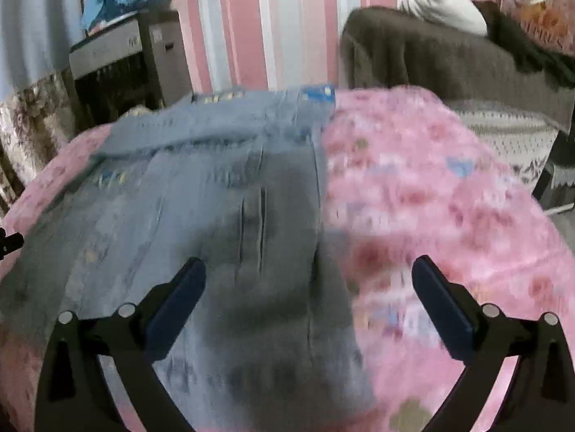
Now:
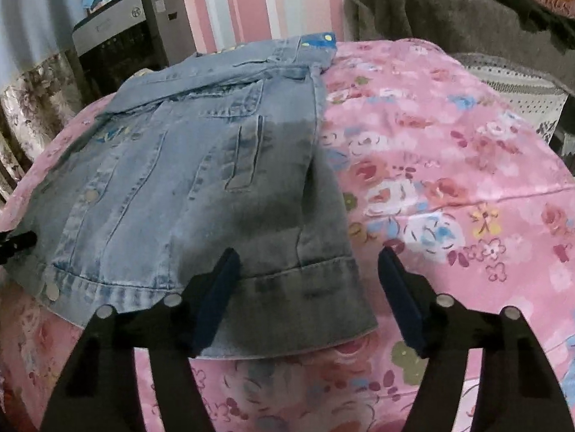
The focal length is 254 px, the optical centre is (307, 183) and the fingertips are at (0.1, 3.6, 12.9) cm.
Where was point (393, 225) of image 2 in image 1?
[393, 315]
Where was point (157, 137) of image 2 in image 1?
[156, 198]
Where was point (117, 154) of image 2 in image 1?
[116, 212]
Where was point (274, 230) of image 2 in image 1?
[284, 319]
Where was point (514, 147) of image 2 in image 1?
[508, 217]
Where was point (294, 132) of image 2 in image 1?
[298, 211]
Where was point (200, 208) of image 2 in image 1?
[210, 298]
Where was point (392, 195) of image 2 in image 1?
[393, 283]
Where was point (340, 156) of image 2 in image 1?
[343, 238]
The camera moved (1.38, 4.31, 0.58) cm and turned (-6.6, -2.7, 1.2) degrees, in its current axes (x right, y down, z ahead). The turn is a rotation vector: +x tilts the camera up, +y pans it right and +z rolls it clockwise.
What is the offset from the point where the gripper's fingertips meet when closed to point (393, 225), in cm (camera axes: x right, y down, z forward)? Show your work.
Same point in image 1: (393, 315)
Lens distortion: too large to triangulate
Depth: about 14.8 cm
Right of the camera: about 5.3 cm
Down from the camera: about 2.6 cm
Offset = (right, down, depth) - fingertips = (5.3, 2.6, 14.8) - (0.1, 3.6, 12.9) = (5.2, -1.0, 1.9) cm
Between the fingers? no
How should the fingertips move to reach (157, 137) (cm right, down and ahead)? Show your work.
Same point in image 1: (156, 198)
Lens distortion: too large to triangulate
Depth: about 24.6 cm
Right of the camera: about -16.9 cm
Down from the camera: about -5.1 cm
Offset = (right, down, depth) - fingertips = (-16.9, -5.1, 24.6) - (0.1, 3.6, 12.9) = (-17.0, -8.7, 11.7) cm
Between the fingers? no
